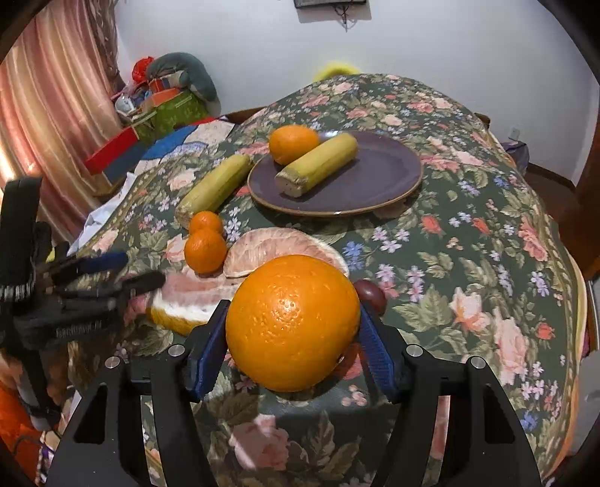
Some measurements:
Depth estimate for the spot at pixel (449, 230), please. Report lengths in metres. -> 0.168 metres.
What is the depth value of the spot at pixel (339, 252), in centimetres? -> 17.8 centimetres.
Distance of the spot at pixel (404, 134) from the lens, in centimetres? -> 32.0 centimetres.
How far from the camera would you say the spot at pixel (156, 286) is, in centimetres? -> 16.4 centimetres.
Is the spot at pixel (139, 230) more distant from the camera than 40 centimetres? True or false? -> False.
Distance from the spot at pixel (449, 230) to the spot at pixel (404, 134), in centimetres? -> 23.7 centimetres.
